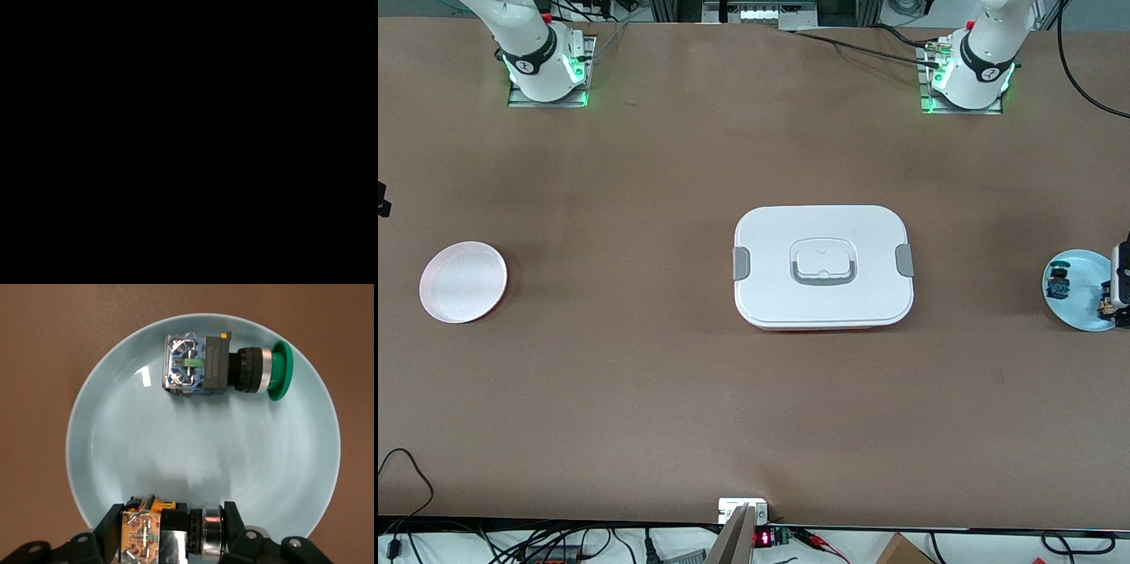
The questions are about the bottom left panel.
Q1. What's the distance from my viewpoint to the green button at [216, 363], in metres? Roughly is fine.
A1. Approx. 0.13 metres

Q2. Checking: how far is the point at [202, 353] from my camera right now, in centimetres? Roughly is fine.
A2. Approx. 13 centimetres

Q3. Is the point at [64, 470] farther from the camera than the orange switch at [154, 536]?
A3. Yes

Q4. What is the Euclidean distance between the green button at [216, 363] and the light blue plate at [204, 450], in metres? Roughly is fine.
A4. Approx. 0.06 metres

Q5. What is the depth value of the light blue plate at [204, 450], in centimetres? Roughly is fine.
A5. Approx. 17 centimetres

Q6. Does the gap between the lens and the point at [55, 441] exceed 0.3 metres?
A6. No

